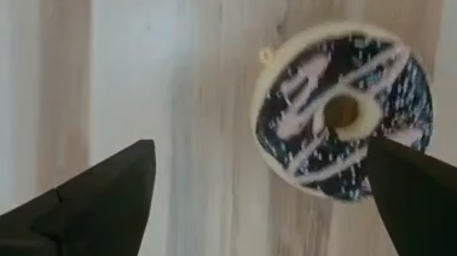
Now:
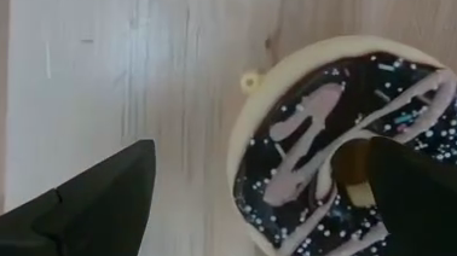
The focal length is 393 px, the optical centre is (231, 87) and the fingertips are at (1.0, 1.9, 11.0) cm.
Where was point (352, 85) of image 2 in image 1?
[336, 55]
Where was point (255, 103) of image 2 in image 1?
[269, 71]
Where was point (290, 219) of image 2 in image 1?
[295, 146]
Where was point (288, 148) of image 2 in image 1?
[292, 99]
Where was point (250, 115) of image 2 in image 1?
[266, 80]
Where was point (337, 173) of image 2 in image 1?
[328, 119]
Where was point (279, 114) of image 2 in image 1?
[286, 75]
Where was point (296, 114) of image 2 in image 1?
[298, 75]
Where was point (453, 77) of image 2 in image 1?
[407, 50]
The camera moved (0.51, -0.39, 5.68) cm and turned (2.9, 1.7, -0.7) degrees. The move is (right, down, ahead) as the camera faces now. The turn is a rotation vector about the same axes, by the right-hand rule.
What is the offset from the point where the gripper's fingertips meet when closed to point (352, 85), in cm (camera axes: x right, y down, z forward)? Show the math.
In image 1: (336, 55)
Lens distortion: small
Without the rotation = (336, 55) rotated by (-2.9, -1.7, 0.7) degrees = (324, 76)
Parallax in x = 324 - 352 = -28 px
Pixels from centre = 324 - 231 = 93 px
Depth = (focal length * move right - pixels from centre * move ahead) / parallax = (393 * 0.51 - 93 * 5.68) / (-28) = (200.43 - 528.24) / (-28) = -327.81 / (-28) = 11.7 cm
Right of the camera = (x - centre x) * depth / focal length = (352 - 231) * 11.7 / 393 = 3.6 cm
Down from the camera = (y - centre y) * depth / focal length = (85 - 87) * 11.7 / 393 = -0.1 cm
Offset = (right, down, depth) - fingertips = (3.6, -0.1, 11.7) - (1.0, 1.9, 11.0) = (2.6, -2.0, 0.7) cm
Between the fingers? maybe
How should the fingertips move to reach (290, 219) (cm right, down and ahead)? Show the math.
In image 1: (295, 146)
Lens distortion: small
Without the rotation = (295, 146) rotated by (-2.9, -1.7, 0.7) degrees = (283, 167)
Parallax in y = 167 - 219 = -52 px
Pixels from centre = 167 - 87 = 80 px
Depth = (focal length * move down - pixels from centre * move ahead) / parallax = (393 * (-0.39) - 80 * 5.68) / (-52) = (-153.27 - 454.4) / (-52) = -607.67 / (-52) = 11.7 cm
Right of the camera = (x - centre x) * depth / focal length = (290 - 231) * 11.7 / 393 = 1.8 cm
Down from the camera = (y - centre y) * depth / focal length = (219 - 87) * 11.7 / 393 = 3.9 cm
Offset = (right, down, depth) - fingertips = (1.8, 3.9, 11.7) - (1.0, 1.9, 11.0) = (0.8, 2.0, 0.7) cm
Between the fingers? no
